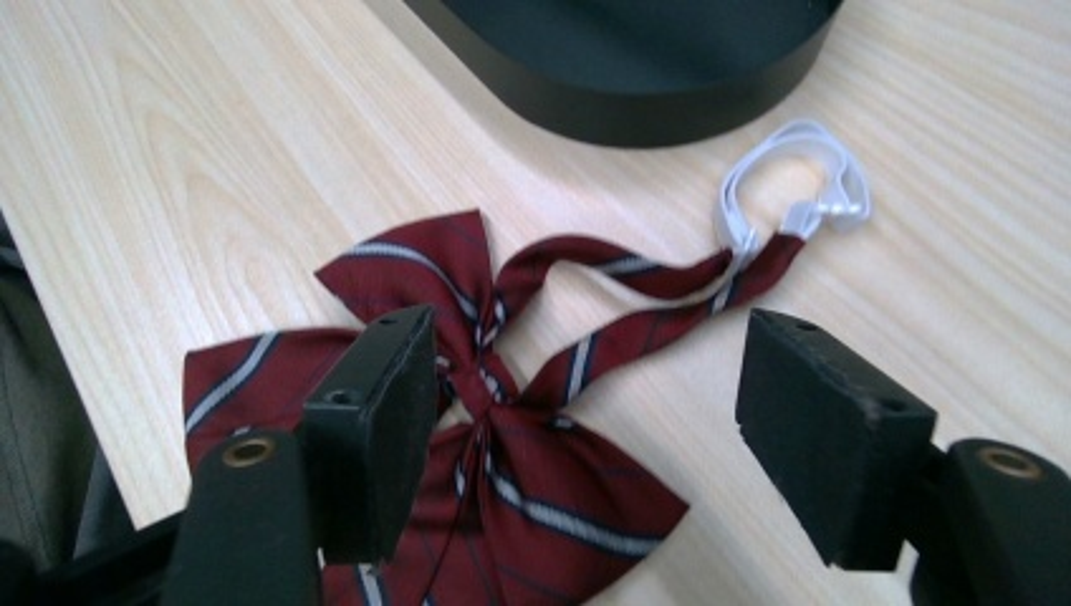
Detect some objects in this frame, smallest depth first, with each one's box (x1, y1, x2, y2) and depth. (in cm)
red striped bow tie: [184, 212, 803, 606]; 15.4 cm
black tray: [407, 0, 841, 146]; 21.8 cm

